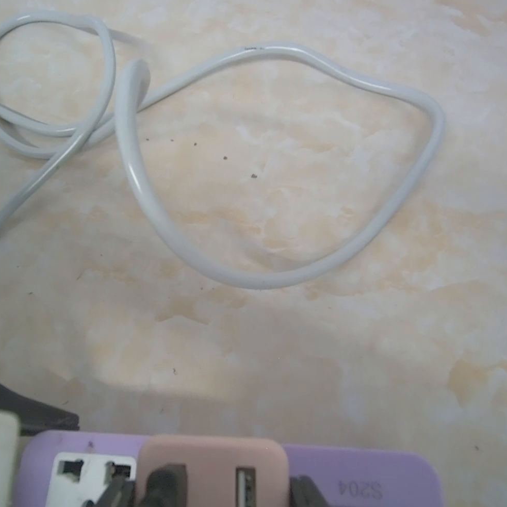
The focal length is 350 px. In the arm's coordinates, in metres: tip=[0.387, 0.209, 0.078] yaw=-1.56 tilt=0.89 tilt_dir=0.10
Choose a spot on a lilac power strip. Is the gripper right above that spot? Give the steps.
Lilac power strip: at (382, 490)
Spot straight below the gripper: (213, 476)
Error right in the picture: about 0.052 m
Error up in the picture: about -0.005 m
Picture right, in the arm's axes = (cos(yaw), sin(yaw)) = (cos(-1.56), sin(-1.56)) = (0.011, -1.000)
Picture up, in the arm's axes = (-sin(yaw), cos(yaw)) = (1.000, 0.011)
Move = error right * picture right + error up * picture up = 0.052 * (0.011, -1.000) + (-0.005) * (1.000, 0.011) = (-0.004, -0.052) m
Target = tip + move = (0.387, 0.209) + (-0.004, -0.052) = (0.383, 0.157) m
Length of the move = sqrt((-0.004)^2 + (-0.052)^2) = 0.052 m
Lined up (within 0.02 m)? 0.052 >= 0.02, so no
